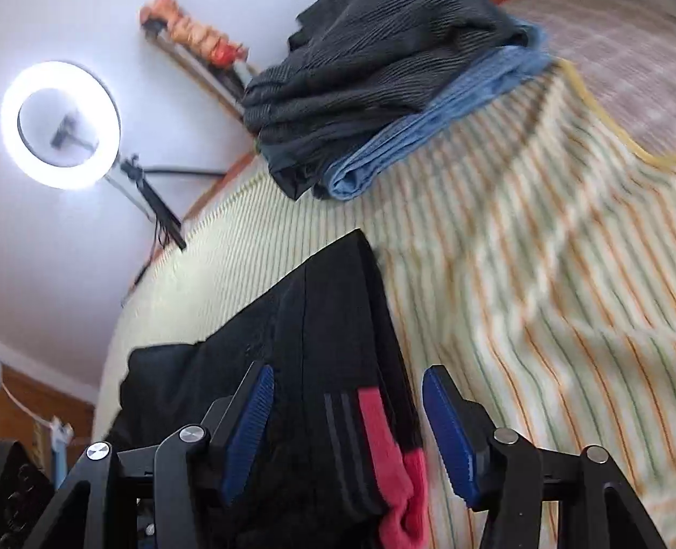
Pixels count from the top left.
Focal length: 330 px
the surface at (512, 168) depth (from camera) ... 18.8 centimeters
lens-to-surface at (426, 296) distance ... 18.7 centimeters
the surface at (436, 411) depth from viewpoint ... 9.6 centimeters
